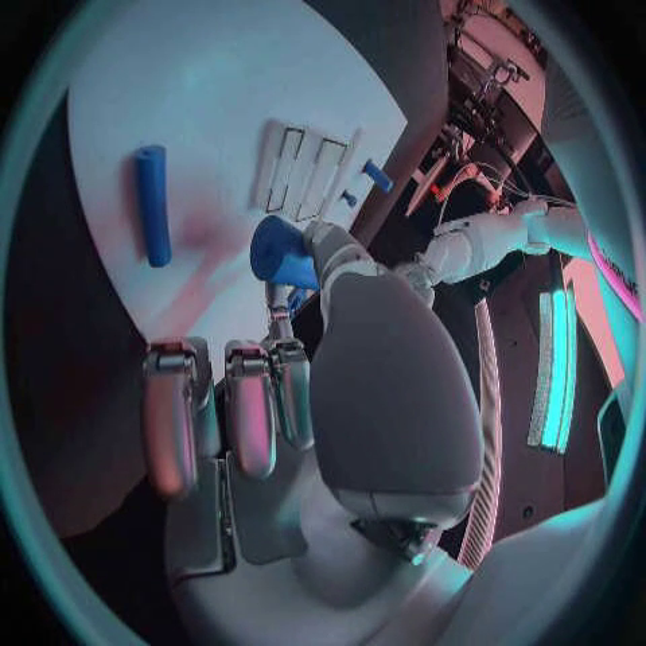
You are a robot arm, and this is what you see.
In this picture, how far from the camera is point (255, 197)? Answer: 12.4 centimetres from the camera.
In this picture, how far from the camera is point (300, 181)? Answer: 13.4 centimetres from the camera.
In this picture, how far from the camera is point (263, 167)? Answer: 11.1 centimetres from the camera.
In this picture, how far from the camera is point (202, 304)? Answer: 14.8 centimetres from the camera.
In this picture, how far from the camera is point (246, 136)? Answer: 8.4 centimetres from the camera.
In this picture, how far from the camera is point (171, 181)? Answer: 6.5 centimetres from the camera.
